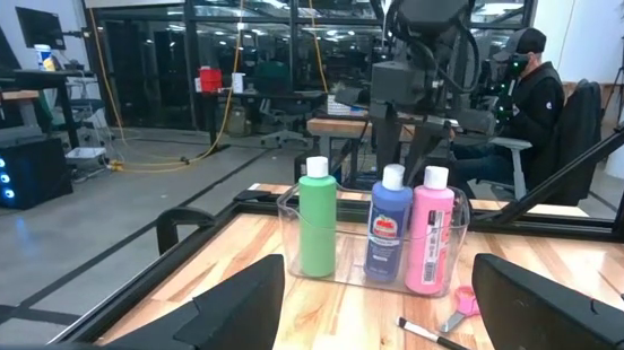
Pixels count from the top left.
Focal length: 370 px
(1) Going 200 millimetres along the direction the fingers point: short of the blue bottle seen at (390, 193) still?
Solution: yes
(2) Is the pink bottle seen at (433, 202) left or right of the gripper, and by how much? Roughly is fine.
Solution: right 86 millimetres
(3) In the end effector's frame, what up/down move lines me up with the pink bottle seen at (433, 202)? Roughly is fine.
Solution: down 89 millimetres
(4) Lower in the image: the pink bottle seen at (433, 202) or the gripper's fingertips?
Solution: the gripper's fingertips
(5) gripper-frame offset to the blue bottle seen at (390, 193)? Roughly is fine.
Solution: right 35 millimetres, down 81 millimetres, forward 326 millimetres
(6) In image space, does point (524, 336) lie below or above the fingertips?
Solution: below
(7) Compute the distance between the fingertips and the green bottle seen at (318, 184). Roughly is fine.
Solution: approximately 358 millimetres
